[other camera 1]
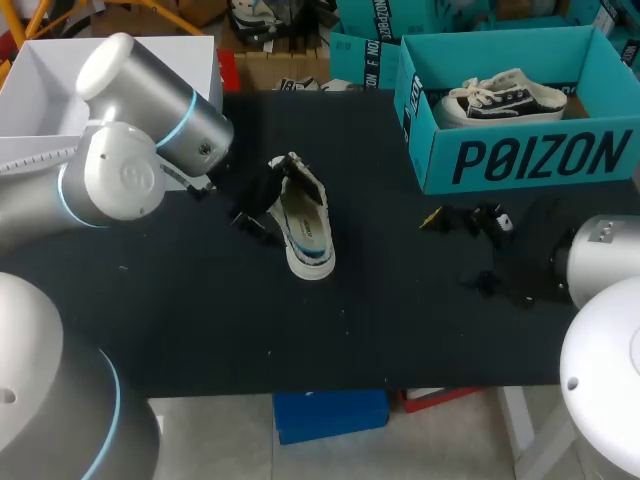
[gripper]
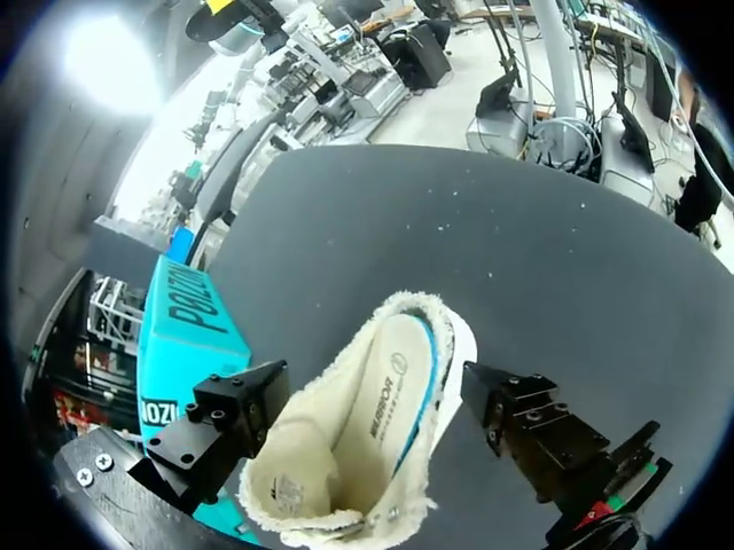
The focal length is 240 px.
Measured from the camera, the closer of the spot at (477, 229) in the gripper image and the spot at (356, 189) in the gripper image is the spot at (477, 229) in the gripper image.
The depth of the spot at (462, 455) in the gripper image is 13.7 centimeters.
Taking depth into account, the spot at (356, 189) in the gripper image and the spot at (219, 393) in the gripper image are 29.1 centimeters apart.
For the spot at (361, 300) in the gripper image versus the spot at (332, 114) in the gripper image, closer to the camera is the spot at (361, 300) in the gripper image.
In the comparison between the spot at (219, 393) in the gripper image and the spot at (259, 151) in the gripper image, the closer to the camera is the spot at (219, 393) in the gripper image.
